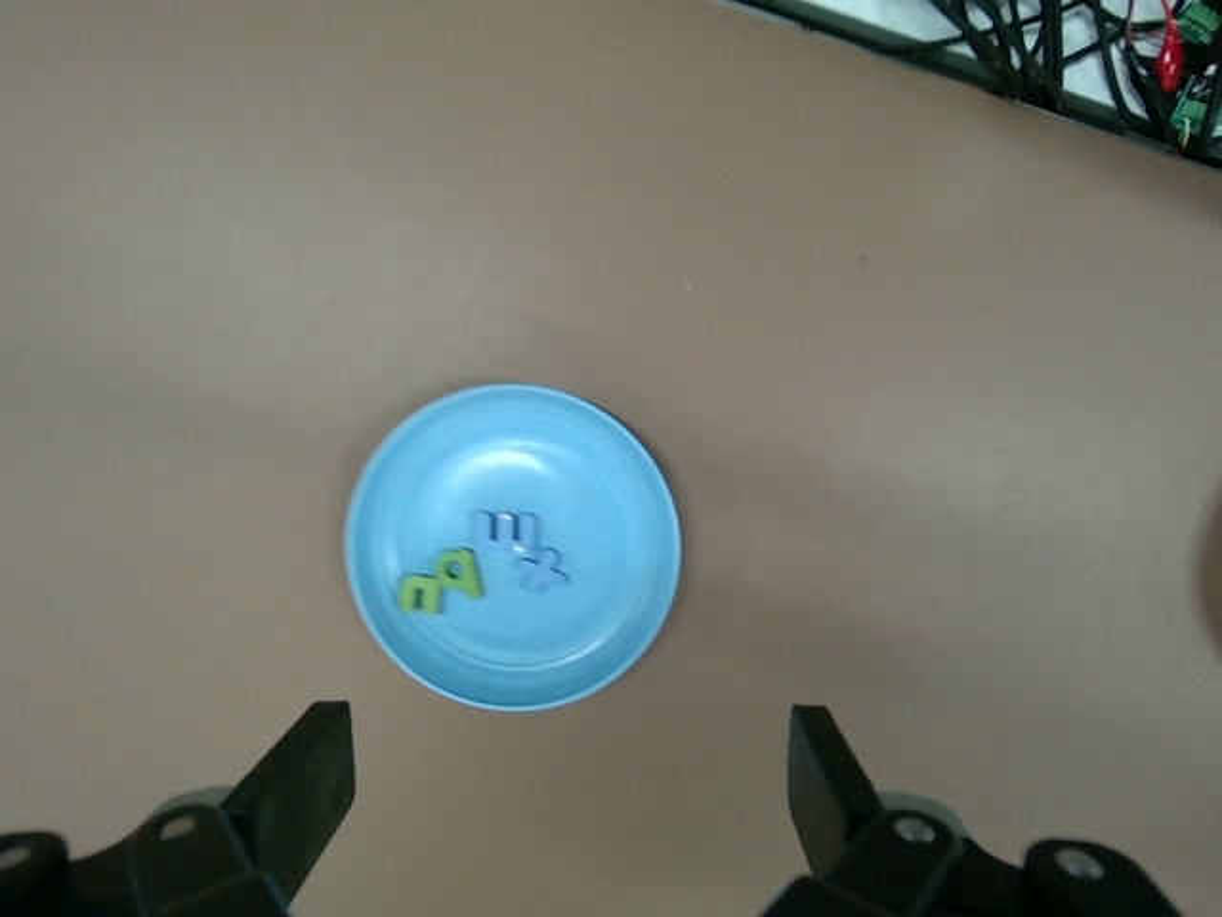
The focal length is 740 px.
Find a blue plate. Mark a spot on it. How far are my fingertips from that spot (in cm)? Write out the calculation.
Where the fingertips would meet: pixel (570, 746), depth ≈ 16.4 cm
Blue plate: pixel (516, 549), depth ≈ 46.1 cm
Ahead = object depth − fingertip depth = 46.1 − 16.4 = 29.7 cm
Right of the fingertips ≈ -5.2 cm
Down from the fingertips ≈ -1.1 cm
Distance = √(ahead² + right² + down²) = √(29.7² + (-5.2)² + (-1.1)²) = 30.2 cm
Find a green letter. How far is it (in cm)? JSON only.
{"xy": [455, 564], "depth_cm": 46.5}
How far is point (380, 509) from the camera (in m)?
0.452
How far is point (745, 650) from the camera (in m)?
0.481
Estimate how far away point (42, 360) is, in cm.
45.0
